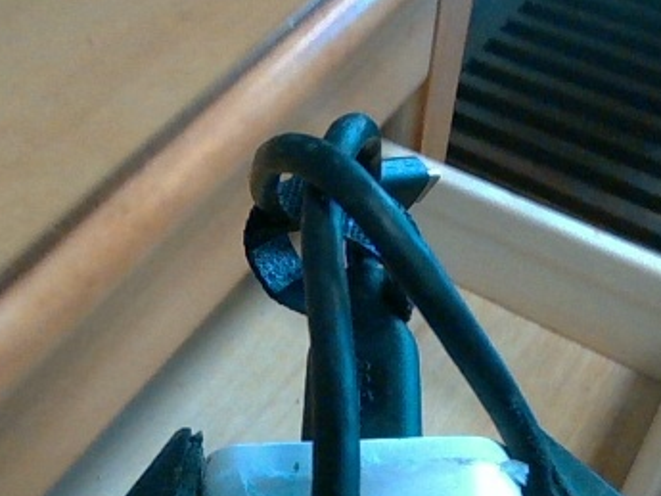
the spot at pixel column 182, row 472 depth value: 0.09 metres
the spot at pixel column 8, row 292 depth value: 0.20 metres
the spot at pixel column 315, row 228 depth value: 0.09 metres
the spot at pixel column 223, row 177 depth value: 0.25 metres
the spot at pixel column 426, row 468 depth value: 0.08 metres
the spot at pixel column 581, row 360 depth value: 0.42 metres
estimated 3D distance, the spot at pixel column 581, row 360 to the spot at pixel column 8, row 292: 0.32 metres
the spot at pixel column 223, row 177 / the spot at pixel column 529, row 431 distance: 0.18 metres
